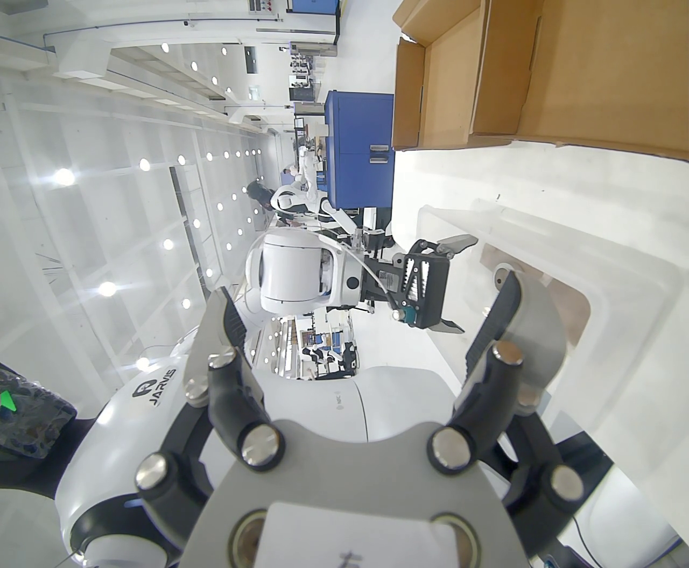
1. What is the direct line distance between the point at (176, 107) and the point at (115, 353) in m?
5.00 meters
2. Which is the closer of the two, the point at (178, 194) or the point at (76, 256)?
The point at (76, 256)
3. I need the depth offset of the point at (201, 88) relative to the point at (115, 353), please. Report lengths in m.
2.10 meters
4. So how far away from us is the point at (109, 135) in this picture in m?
3.66 meters
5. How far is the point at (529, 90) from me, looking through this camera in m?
0.30 meters
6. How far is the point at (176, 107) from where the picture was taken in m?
5.23 meters
